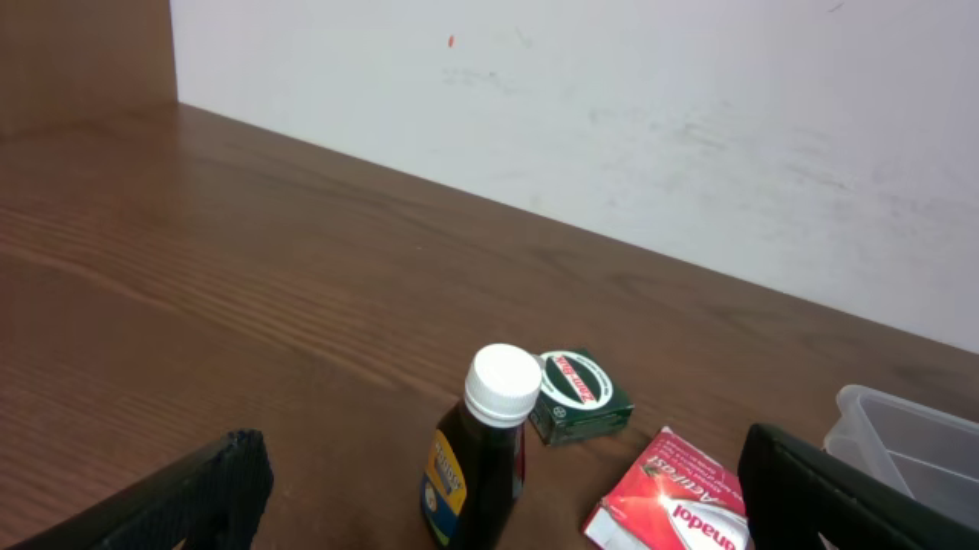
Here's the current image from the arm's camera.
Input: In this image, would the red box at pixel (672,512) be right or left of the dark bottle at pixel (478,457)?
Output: Right.
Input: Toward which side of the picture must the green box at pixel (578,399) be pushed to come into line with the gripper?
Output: Left.
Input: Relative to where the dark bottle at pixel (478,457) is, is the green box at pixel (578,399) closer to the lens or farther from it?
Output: Farther.
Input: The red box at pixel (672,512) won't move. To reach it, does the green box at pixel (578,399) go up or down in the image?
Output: Down.
